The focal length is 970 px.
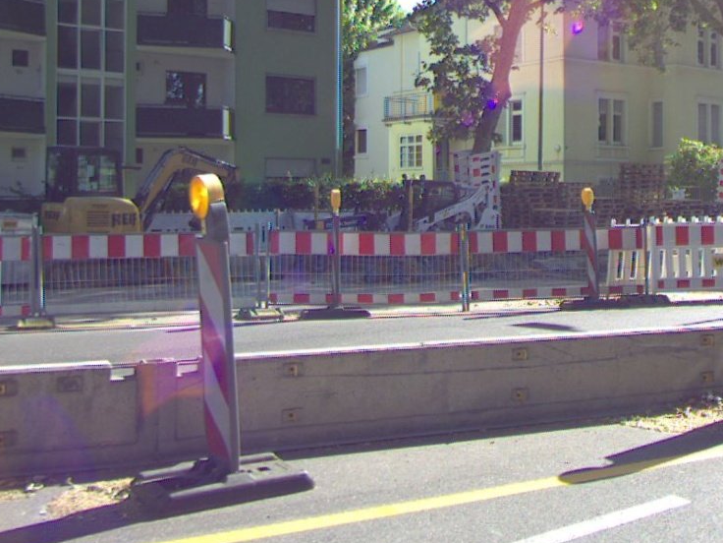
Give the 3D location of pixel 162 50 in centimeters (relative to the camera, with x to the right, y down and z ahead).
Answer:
(-656, -702, 3171)

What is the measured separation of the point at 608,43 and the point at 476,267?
2815cm

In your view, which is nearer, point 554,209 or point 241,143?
point 554,209

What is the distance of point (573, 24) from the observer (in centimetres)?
4119

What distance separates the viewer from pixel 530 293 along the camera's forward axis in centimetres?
1312

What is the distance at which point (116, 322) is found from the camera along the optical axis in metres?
11.1

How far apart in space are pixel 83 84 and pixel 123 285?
16.0 m

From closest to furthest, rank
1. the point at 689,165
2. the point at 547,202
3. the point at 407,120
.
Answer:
1. the point at 547,202
2. the point at 689,165
3. the point at 407,120

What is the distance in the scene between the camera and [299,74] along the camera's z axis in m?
35.8

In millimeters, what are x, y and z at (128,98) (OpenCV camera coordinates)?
(-7226, -5155, 30025)

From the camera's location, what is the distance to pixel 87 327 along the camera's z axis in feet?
34.0

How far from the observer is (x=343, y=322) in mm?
10102

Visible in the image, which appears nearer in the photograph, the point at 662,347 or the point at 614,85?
the point at 662,347

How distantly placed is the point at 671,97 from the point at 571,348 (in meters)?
39.5

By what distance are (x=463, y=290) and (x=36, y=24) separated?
19.6 metres

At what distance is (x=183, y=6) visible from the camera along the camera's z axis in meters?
30.3

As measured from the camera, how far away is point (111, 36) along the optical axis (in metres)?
30.5

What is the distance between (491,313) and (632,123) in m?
35.6

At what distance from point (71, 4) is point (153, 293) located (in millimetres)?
17259

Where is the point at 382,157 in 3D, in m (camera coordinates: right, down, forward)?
(1.23, -6.40, 55.94)

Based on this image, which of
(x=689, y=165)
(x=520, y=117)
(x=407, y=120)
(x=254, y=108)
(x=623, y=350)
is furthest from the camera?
(x=407, y=120)

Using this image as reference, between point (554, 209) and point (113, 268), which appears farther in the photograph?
point (554, 209)

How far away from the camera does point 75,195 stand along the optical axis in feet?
60.3
